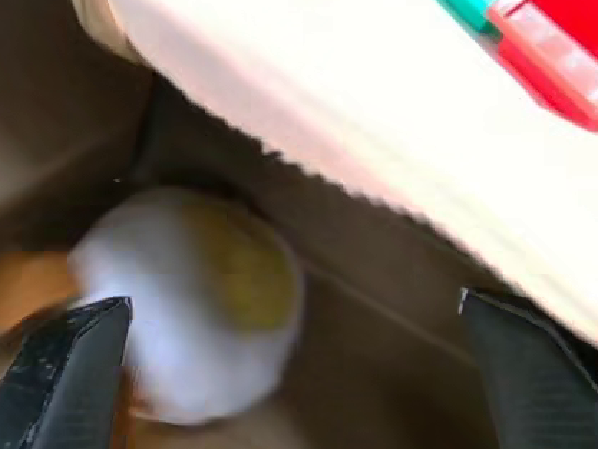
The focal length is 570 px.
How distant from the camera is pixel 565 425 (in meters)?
0.070

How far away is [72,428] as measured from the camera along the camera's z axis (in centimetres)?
6.7

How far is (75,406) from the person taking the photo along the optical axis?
0.225 ft

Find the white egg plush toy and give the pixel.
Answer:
(194, 316)

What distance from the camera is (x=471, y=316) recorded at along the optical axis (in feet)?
0.330

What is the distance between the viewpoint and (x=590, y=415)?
0.216 feet

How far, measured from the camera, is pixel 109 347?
8.7cm

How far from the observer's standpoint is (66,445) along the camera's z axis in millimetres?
65

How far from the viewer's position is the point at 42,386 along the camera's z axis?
63 millimetres
